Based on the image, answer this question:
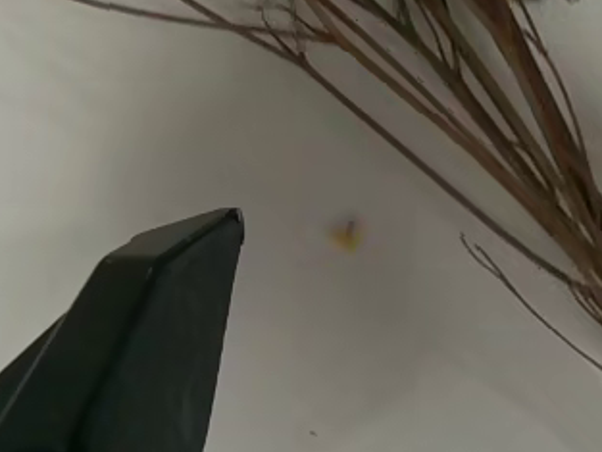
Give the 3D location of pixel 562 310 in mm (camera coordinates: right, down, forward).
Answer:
(50, 16, 140)

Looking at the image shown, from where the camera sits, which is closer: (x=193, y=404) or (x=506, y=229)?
(x=193, y=404)

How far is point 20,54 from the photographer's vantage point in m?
0.147

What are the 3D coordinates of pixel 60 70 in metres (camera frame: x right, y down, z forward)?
(-0.044, -0.029, 0.146)

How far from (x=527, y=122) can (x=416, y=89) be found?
0.022m

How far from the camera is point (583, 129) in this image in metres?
0.139

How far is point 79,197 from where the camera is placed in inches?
5.76

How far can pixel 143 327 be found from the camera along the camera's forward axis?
2.92 inches

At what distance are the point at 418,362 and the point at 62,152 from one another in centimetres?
7.6

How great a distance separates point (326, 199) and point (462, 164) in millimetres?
26

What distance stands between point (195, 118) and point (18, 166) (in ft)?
0.110

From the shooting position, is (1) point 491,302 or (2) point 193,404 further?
(1) point 491,302

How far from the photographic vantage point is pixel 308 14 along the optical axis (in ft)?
0.459

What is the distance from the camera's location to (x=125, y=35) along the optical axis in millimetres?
145

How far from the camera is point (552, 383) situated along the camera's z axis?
14.1 cm

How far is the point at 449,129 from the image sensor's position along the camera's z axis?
13.7 centimetres

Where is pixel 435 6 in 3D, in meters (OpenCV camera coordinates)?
(0.025, -0.040, 0.136)

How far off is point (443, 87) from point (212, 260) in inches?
2.53

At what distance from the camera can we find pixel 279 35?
14.1cm
